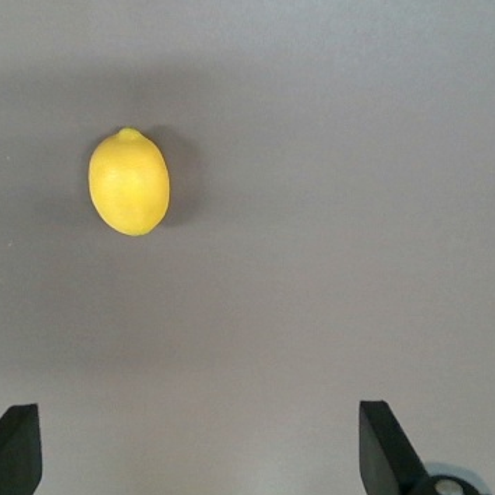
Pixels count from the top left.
From the fingertips, the distance to the lemon at [127, 169] comes to 0.289 meters.
